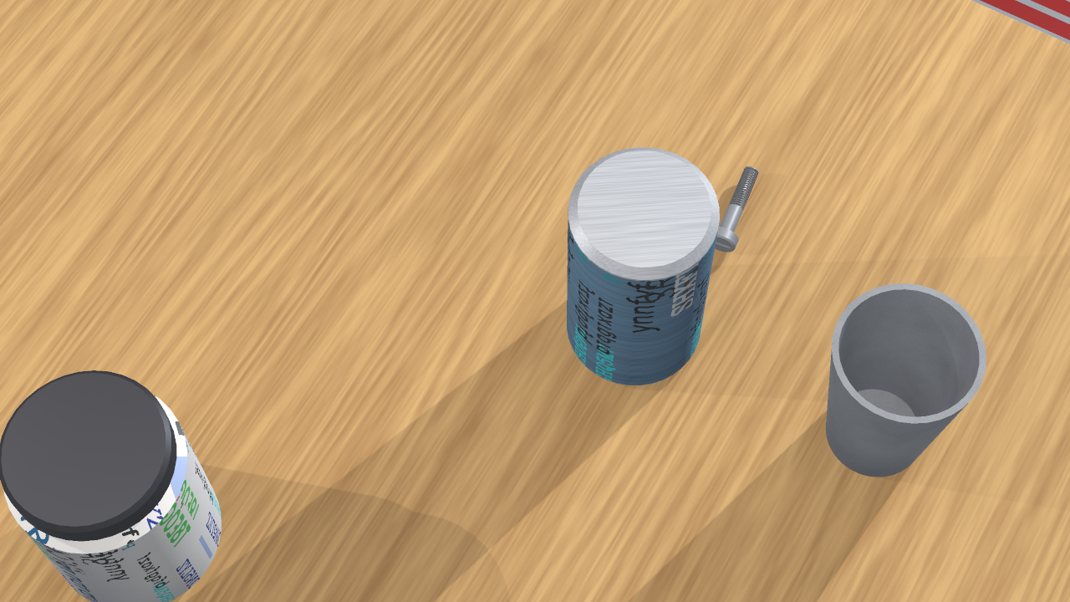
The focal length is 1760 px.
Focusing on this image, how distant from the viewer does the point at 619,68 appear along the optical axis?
94.1cm

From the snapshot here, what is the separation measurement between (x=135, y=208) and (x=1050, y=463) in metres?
0.472

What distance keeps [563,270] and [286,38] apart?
0.671ft

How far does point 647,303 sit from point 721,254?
0.420 feet

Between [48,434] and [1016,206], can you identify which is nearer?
[48,434]

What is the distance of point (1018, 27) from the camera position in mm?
950

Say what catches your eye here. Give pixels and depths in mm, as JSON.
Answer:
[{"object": "can", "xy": [639, 263], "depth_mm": 752}, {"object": "bolt", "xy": [736, 211], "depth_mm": 889}]

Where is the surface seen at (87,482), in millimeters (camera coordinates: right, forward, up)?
(-183, 723, -75)

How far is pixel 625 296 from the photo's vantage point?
0.770 m

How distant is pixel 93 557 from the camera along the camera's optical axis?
73.5cm

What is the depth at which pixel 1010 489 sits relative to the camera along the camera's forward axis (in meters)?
0.835

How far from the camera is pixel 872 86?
36.78 inches

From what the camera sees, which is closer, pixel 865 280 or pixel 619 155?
pixel 619 155

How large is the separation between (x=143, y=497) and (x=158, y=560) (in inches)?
2.13

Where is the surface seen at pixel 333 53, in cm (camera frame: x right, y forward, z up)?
(-10.8, 94.7, 13.3)

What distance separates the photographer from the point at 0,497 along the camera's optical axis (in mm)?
838

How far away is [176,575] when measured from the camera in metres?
0.790

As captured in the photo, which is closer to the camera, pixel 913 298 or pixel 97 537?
pixel 97 537
